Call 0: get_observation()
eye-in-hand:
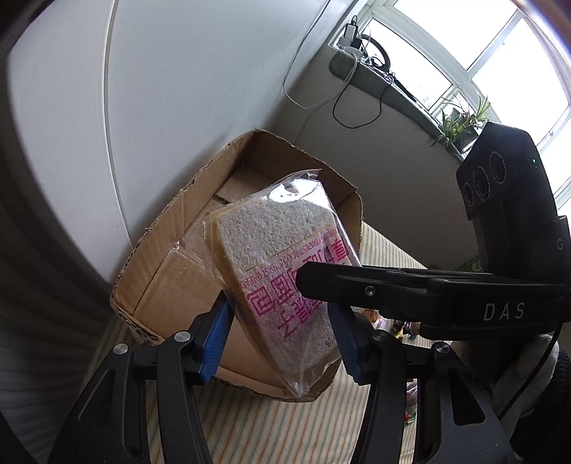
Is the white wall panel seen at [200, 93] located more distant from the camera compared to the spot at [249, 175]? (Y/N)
N
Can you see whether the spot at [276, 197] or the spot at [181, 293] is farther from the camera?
The spot at [181, 293]
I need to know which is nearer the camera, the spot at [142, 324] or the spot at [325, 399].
The spot at [142, 324]
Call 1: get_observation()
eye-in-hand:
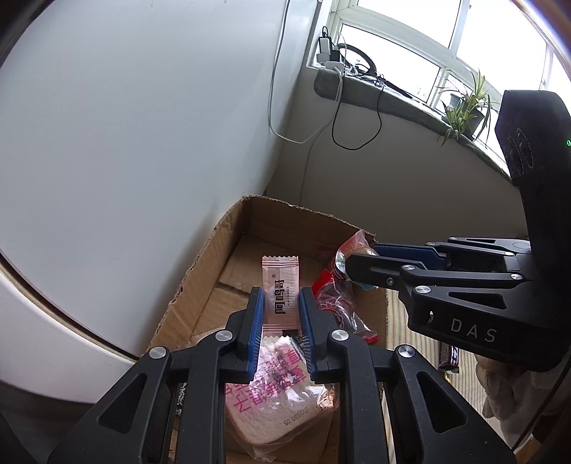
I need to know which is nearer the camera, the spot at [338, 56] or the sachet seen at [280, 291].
The sachet seen at [280, 291]
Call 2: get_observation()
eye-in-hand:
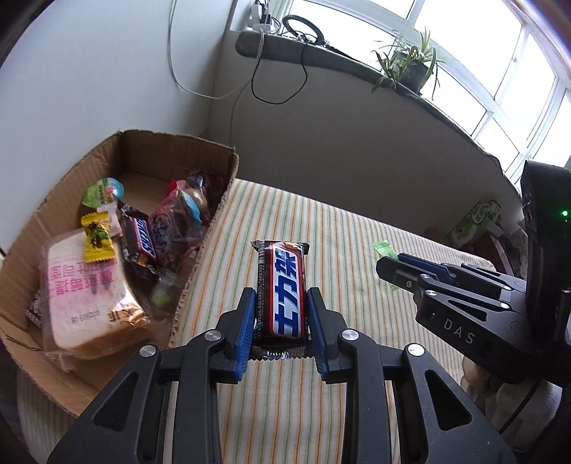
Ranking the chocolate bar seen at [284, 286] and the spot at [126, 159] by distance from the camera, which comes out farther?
The spot at [126, 159]
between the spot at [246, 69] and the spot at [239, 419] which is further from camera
The spot at [246, 69]
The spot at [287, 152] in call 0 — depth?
0.265 m
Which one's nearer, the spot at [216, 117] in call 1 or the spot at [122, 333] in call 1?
The spot at [122, 333] in call 1
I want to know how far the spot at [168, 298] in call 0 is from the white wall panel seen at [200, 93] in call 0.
0.166 m
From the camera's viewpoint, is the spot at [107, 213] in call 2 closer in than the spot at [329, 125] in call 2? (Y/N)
Y
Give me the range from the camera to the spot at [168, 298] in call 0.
0.165 m
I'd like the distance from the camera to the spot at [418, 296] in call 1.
0.069 m
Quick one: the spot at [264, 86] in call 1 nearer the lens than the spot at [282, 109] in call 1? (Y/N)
Y
